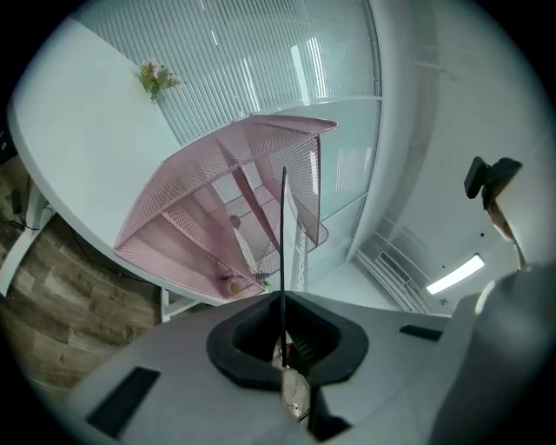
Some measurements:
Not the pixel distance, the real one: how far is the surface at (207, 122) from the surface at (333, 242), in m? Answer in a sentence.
The Euclidean distance from the surface at (207, 122) to the surface at (333, 242) measures 1.96 metres.
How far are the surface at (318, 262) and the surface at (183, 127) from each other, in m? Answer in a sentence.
The surface at (183, 127) lies at a distance from the surface at (318, 262) of about 2.20 metres.
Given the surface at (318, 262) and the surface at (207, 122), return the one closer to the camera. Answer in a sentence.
In the comparison between the surface at (318, 262) and the surface at (207, 122), the closer to the camera is the surface at (207, 122).
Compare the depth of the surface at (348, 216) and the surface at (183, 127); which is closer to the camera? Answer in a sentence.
Of the surface at (348, 216) and the surface at (183, 127), the camera is closer to the surface at (183, 127).
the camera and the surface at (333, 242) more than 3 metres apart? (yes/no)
No
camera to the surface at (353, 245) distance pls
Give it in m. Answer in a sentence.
The z-distance from the camera to the surface at (353, 245) is 2.39 metres.
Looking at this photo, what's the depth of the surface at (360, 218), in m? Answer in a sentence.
The range from the camera to the surface at (360, 218) is 1.82 metres.
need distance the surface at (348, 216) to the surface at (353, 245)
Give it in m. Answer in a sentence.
The distance of the surface at (348, 216) from the surface at (353, 245) is about 1.08 metres.
